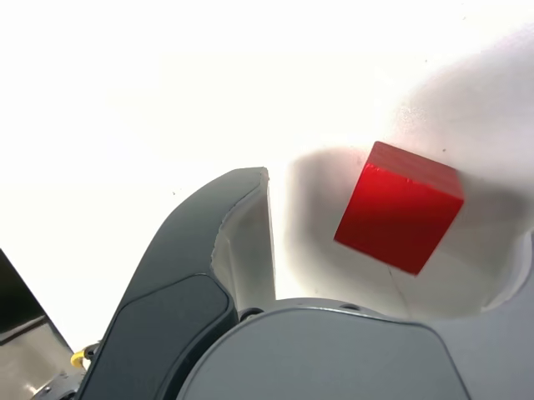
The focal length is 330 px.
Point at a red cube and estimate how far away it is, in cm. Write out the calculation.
Location: (400, 207)
Endpoints: (354, 188), (448, 228)
Size in the image = sqrt((448 - 354)^2 + (228 - 188)^2) = 102 px
Real size ≈ 3.6 cm
Depth = focal length * real size / size in the image = 330 * 3.6 / 102 = 11.6 cm
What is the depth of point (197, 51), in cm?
18.1
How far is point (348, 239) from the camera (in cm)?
13.1
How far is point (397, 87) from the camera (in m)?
0.151
